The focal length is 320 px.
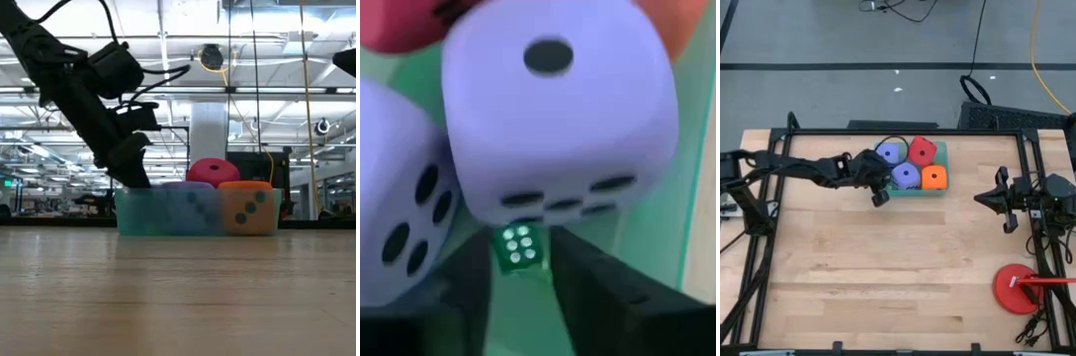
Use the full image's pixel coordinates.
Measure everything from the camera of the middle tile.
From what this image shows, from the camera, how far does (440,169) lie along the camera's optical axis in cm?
11.5

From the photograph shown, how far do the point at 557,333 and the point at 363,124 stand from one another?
122 millimetres

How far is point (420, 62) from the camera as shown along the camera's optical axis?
0.665ft

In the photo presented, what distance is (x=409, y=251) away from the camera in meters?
0.11

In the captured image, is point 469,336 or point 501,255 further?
point 501,255

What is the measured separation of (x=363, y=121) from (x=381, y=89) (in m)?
0.01

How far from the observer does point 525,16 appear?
113 mm

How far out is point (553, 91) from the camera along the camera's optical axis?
102mm

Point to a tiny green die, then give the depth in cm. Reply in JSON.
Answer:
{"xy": [516, 246], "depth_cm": 10.5}

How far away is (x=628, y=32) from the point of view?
11.1cm

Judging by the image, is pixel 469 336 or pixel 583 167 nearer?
pixel 469 336

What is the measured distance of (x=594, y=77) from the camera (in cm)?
10.4

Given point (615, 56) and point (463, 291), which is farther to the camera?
point (615, 56)

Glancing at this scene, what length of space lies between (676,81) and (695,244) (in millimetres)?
95

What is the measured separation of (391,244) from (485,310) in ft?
0.13

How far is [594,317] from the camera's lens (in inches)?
2.90

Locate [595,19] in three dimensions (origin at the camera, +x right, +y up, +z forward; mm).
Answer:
(19, 54, 113)

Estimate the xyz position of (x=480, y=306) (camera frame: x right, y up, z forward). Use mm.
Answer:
(-14, -30, 74)
